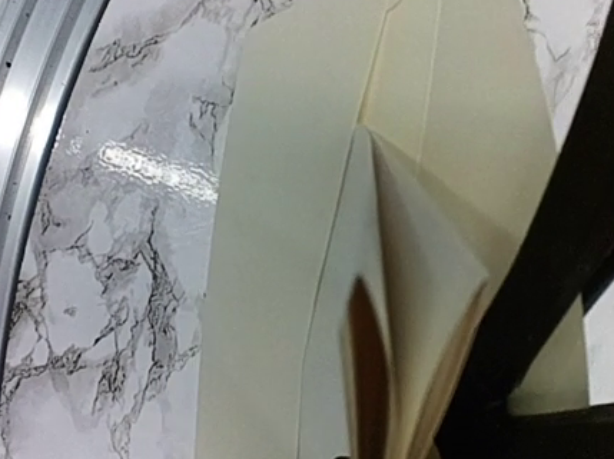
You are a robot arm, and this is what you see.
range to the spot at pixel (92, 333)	252mm
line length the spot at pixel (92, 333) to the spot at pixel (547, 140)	248mm
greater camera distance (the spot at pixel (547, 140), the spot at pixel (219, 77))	The spot at pixel (219, 77)
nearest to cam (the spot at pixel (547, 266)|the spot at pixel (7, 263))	The spot at pixel (547, 266)
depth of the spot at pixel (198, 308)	257mm
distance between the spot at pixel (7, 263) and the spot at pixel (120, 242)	71mm
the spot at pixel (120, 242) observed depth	249mm
